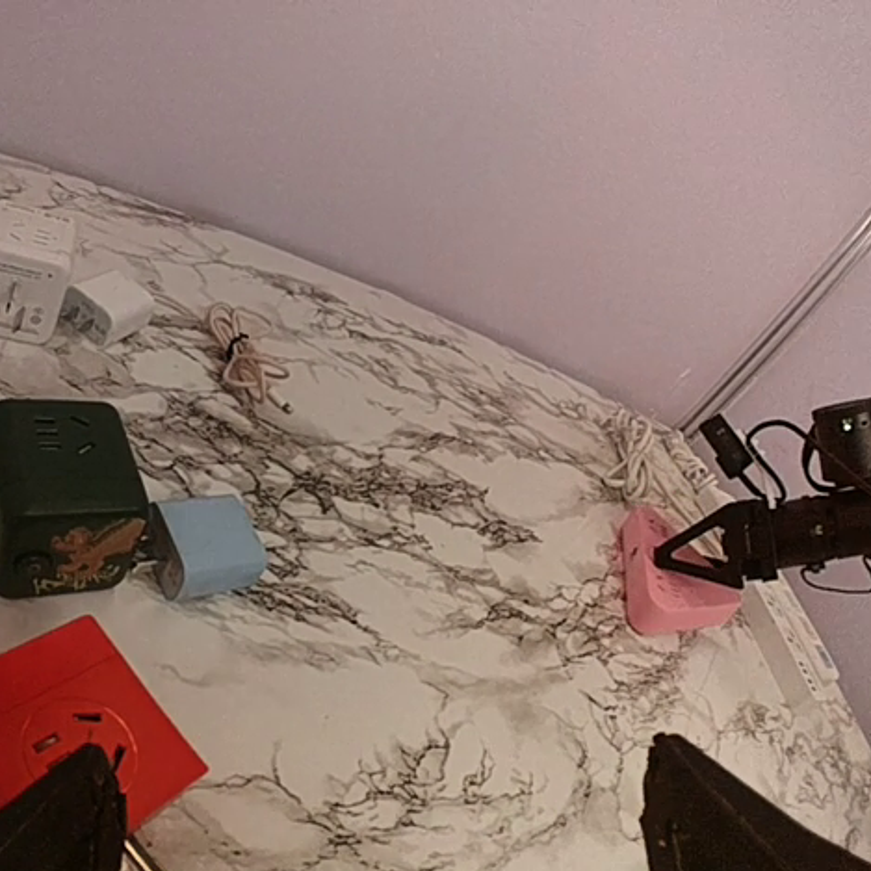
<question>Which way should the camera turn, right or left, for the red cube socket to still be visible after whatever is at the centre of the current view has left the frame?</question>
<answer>left</answer>
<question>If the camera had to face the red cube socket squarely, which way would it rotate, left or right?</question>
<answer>left</answer>
